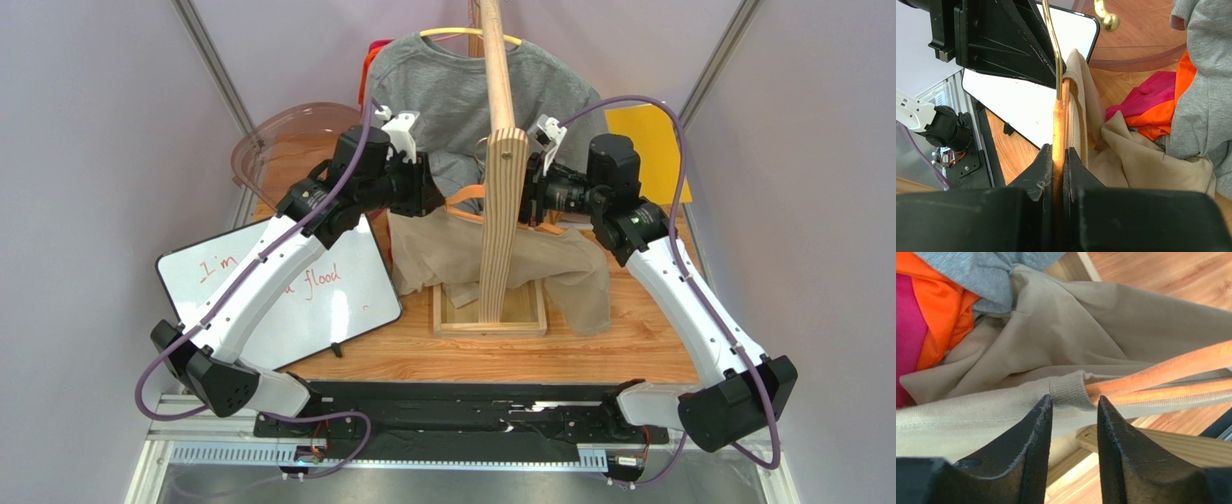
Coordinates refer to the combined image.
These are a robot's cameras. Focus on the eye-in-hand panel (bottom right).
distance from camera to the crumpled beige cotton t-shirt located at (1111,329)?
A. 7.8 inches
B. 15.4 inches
B.
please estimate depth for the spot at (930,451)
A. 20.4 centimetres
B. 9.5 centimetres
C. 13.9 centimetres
A.
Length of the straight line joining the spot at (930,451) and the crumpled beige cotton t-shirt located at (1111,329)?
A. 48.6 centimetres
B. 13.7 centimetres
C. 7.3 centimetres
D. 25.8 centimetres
D.
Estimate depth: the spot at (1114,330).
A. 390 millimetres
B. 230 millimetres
A.
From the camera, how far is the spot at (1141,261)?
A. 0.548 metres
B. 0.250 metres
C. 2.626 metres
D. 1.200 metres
A.
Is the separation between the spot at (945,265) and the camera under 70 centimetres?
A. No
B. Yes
B.
